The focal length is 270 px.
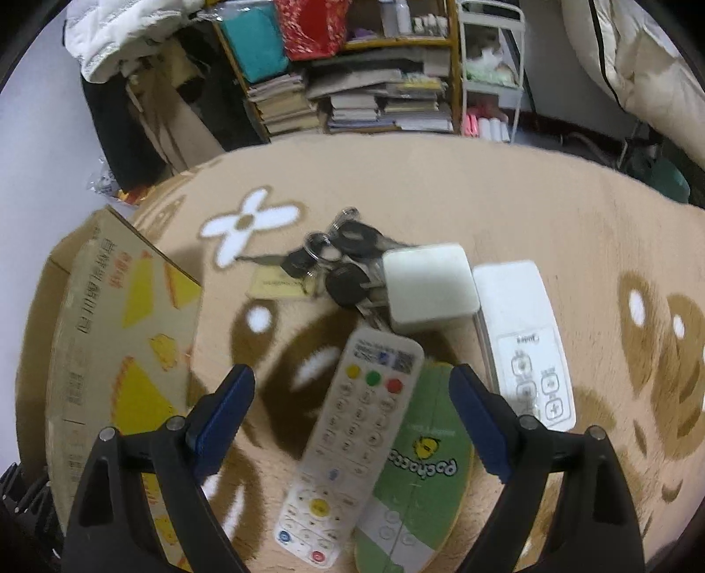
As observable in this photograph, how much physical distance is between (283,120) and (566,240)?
36.39 inches

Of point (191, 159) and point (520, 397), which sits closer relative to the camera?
point (520, 397)

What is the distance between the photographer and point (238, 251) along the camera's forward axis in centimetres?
21.2

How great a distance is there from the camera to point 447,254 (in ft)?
0.500

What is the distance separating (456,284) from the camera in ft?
0.474

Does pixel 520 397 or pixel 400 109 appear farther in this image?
pixel 400 109

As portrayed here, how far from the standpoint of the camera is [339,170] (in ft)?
0.795

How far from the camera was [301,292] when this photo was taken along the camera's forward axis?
0.586 feet

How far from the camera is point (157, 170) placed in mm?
701

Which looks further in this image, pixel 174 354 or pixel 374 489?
pixel 174 354

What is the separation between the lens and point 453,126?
75.9 centimetres

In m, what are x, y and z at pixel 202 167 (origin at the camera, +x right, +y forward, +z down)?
(-0.228, 0.335, -0.190)

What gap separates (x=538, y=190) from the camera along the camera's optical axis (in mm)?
190

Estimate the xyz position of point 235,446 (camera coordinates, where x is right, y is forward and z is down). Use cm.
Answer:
(-7.4, 14.2, 9.7)

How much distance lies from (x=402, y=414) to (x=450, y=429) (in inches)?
1.13

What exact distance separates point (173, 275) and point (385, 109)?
88.1cm

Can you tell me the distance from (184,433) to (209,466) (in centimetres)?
1.2

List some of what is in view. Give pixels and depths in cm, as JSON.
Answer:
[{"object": "remote", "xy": [348, 445], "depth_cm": 12.1}]
